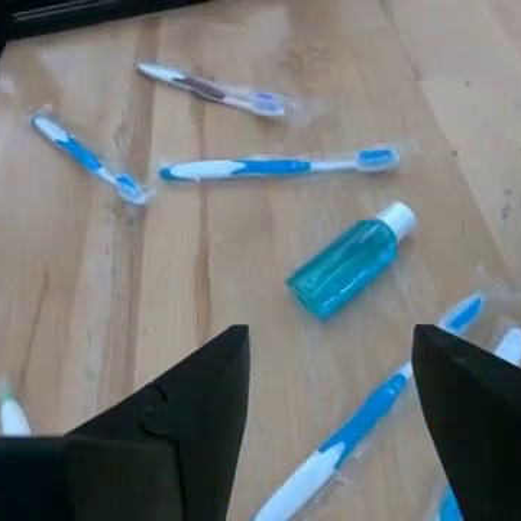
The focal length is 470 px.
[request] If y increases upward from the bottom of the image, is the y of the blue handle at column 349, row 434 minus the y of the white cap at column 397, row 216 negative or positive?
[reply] negative
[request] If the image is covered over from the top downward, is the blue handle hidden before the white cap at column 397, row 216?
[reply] no
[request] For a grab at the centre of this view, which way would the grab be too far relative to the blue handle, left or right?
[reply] left
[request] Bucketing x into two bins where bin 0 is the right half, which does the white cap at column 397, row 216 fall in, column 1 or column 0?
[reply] column 0
